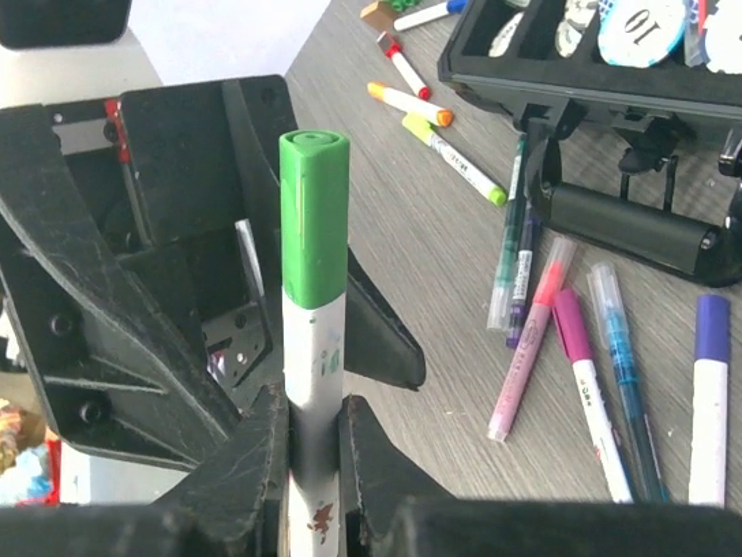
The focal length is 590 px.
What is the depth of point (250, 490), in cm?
8.5
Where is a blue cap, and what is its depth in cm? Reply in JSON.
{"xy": [712, 326], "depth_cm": 25.5}
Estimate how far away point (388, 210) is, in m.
0.476
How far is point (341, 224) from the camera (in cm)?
10.4
